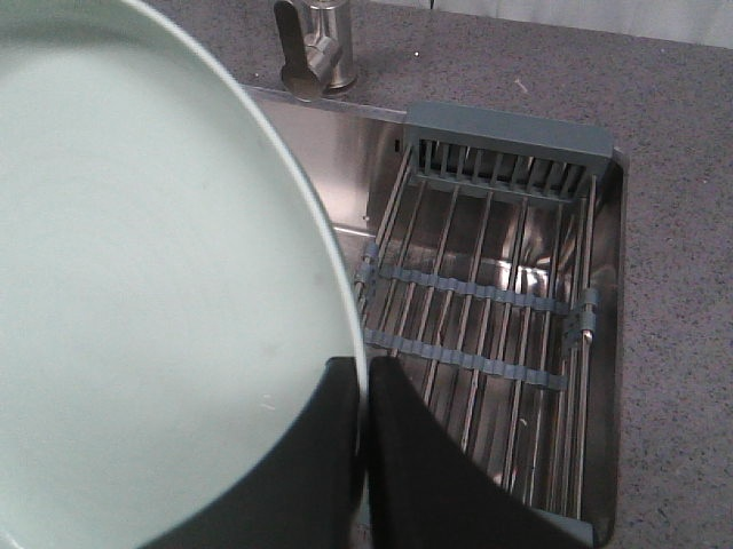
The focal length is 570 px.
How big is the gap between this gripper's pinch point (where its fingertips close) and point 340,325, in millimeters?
21

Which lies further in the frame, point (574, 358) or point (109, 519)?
point (574, 358)

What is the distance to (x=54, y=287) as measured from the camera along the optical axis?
158 mm

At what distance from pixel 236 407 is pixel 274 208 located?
2.09 inches

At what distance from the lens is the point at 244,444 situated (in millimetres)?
147

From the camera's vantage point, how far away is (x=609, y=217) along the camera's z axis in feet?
1.615

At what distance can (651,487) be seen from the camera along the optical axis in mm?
339

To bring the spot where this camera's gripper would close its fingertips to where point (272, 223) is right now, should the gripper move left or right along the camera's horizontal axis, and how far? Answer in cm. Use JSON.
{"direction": "left", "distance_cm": 2.3}

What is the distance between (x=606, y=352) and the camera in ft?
1.382

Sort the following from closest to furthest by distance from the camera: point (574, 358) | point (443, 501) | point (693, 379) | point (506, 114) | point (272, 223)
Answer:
1. point (443, 501)
2. point (272, 223)
3. point (693, 379)
4. point (574, 358)
5. point (506, 114)

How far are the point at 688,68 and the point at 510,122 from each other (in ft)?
0.657

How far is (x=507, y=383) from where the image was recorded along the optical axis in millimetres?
468

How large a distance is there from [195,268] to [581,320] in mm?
349

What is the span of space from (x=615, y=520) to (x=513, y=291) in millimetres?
214

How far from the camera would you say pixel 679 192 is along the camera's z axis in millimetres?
472

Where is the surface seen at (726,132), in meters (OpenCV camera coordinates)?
(0.325, -0.110, 0.510)

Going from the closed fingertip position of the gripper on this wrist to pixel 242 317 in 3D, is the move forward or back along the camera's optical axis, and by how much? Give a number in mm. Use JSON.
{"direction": "forward", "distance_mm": 25}

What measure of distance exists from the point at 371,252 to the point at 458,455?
0.397 metres

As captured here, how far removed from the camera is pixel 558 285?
0.513m

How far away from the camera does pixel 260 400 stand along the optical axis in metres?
0.145

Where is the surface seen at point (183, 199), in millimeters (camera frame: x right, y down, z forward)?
(-46, -14, 145)

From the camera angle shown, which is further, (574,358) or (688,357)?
(574,358)

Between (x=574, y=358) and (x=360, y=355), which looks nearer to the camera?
(x=360, y=355)

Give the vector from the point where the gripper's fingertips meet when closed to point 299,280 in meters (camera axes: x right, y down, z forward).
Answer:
(-0.016, -0.023, 0.020)

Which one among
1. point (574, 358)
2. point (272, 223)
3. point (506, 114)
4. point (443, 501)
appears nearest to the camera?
point (443, 501)

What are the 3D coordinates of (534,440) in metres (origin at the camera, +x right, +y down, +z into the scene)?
(0.128, 0.141, 0.427)

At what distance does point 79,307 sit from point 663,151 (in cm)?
49.6
